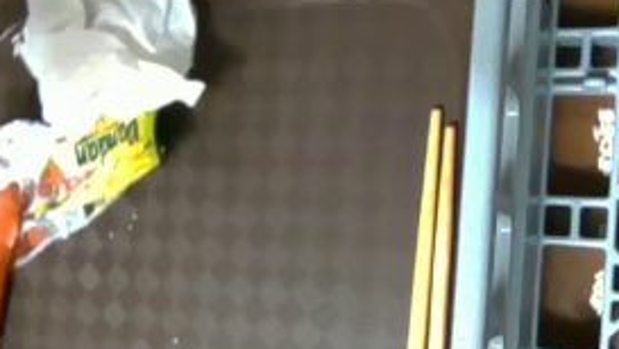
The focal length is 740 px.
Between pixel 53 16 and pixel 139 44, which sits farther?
pixel 53 16

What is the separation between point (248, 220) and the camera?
0.351 meters

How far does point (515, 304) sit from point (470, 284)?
44 mm

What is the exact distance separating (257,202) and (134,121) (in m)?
0.072

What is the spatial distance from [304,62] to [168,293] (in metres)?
0.130

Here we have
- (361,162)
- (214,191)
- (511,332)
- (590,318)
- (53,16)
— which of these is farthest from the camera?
(53,16)

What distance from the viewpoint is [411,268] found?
1.040 ft

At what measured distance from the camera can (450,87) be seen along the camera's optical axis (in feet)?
1.048

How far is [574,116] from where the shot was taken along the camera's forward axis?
0.976ft

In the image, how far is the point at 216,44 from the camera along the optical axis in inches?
14.53

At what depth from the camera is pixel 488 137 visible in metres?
0.215

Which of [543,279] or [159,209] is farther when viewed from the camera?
[159,209]

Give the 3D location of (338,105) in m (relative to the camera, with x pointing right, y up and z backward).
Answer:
(0.014, 0.031, -0.339)

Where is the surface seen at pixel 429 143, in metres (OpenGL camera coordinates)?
(0.052, 0.013, -0.318)

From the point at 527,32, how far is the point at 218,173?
0.169m

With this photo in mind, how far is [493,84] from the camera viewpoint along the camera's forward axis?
0.216 metres

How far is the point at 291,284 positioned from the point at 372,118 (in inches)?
3.32

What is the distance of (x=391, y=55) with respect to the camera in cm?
33.3

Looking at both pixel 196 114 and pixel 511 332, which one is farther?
pixel 196 114

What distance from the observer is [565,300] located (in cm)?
29.1

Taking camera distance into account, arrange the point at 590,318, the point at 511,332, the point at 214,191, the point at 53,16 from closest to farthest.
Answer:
the point at 511,332 → the point at 590,318 → the point at 214,191 → the point at 53,16

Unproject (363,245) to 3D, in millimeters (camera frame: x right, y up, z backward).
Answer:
(25, -32, -327)
